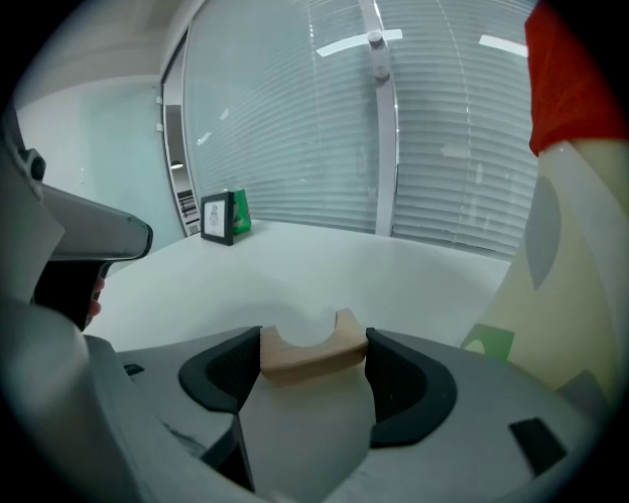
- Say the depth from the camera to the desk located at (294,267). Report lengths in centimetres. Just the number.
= 21.3
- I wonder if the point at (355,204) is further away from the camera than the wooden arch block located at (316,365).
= Yes
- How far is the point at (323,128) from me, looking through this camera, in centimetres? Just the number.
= 29.5
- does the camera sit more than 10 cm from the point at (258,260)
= Yes
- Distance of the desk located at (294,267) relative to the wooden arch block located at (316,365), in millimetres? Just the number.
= 149
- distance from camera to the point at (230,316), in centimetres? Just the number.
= 14.0
